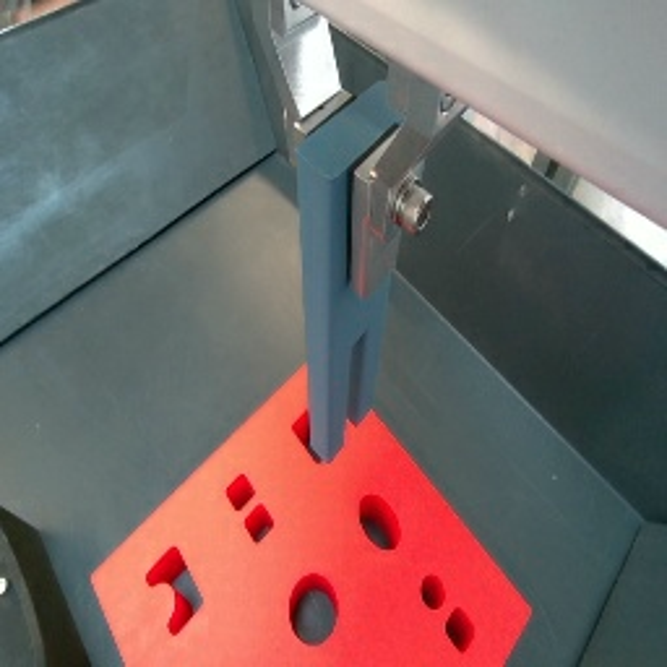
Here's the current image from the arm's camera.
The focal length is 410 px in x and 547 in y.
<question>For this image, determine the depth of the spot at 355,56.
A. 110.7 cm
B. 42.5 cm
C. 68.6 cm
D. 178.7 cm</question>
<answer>B</answer>
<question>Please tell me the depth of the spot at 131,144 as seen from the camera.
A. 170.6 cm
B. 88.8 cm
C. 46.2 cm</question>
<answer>C</answer>
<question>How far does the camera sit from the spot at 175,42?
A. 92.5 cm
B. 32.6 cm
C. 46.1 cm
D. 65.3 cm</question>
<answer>C</answer>
